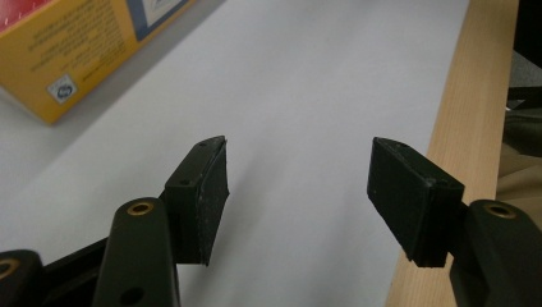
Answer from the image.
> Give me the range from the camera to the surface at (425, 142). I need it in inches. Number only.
7.4
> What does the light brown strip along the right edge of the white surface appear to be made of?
Wood or a wood-like material.
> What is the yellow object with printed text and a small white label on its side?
It appears to be a printed cardboard box.
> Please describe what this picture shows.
The picture shows two black gripper fingers held open above a white surface with a wood-coloured edge, with a yellow printed box at the upper left and part of a seated person apparently visible at the right.
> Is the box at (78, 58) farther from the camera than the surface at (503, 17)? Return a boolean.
false
